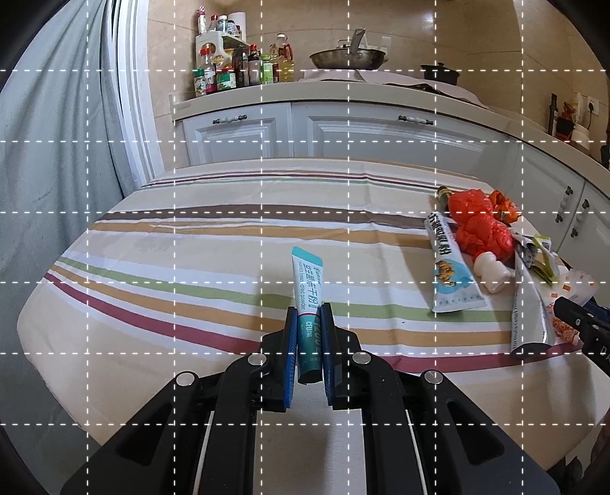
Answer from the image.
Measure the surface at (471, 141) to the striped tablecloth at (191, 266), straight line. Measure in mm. 897 millimeters
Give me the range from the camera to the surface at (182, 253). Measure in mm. 216 millimeters
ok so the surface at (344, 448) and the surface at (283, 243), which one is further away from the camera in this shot the surface at (283, 243)
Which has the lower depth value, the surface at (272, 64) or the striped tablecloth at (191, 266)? the striped tablecloth at (191, 266)
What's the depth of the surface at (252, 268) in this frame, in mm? 194 millimeters
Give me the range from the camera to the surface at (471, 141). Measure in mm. 604 millimeters
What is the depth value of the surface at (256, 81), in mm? 632 millimeters
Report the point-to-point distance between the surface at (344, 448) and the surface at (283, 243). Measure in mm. 177 millimeters
